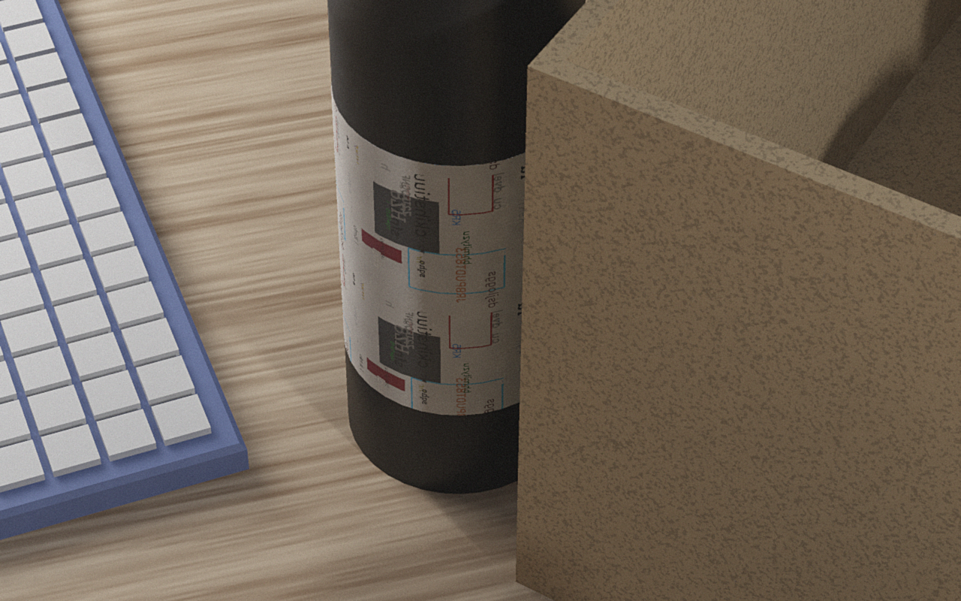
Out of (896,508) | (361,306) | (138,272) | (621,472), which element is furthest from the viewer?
(138,272)

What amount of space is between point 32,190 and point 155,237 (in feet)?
0.17

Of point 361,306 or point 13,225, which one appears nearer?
point 361,306

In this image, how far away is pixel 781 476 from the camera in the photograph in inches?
27.88

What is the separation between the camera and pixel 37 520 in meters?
0.82

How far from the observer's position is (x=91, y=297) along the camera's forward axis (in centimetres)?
88.5

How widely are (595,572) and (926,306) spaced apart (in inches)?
7.51

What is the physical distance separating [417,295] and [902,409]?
6.88 inches

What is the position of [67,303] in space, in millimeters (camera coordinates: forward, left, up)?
(882, 145, -1)

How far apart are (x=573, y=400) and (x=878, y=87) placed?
0.26 metres

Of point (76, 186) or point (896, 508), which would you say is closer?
point (896, 508)

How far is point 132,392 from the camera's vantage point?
0.85 meters

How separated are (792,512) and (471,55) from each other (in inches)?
6.26

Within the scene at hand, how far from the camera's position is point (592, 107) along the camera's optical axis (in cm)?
65.4

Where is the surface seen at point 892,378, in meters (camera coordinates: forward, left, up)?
(0.658, -0.108, -0.020)

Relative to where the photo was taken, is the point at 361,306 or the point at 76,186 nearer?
the point at 361,306

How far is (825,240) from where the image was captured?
0.64 metres

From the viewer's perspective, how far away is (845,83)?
90.3cm

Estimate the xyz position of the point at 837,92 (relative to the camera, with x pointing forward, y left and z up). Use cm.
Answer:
(89.9, -12.8, 7.4)

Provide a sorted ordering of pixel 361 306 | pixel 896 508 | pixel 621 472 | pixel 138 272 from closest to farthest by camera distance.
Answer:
pixel 896 508 < pixel 621 472 < pixel 361 306 < pixel 138 272

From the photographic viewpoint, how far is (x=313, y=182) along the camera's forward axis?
0.95 metres

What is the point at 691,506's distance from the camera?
0.74m

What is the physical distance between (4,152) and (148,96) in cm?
7.2
